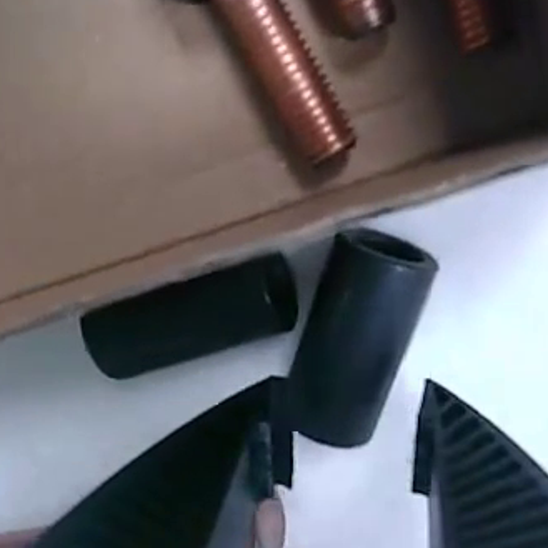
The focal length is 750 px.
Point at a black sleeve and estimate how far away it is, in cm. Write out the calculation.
Pixel: (358, 337)
Edges: (309, 439), (392, 235)
Apparent size = sqrt((392 - 309)^2 + (439 - 235)^2) = 220 px
Real size ≈ 3.9 cm
Distance = focal length * real size / apparent size = 750 * 3.9 / 220 = 13.3 cm
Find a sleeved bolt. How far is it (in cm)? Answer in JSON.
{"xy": [274, 49], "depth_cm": 11.8}
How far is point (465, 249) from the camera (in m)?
0.132
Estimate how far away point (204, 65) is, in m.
0.129
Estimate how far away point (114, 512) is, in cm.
9.8
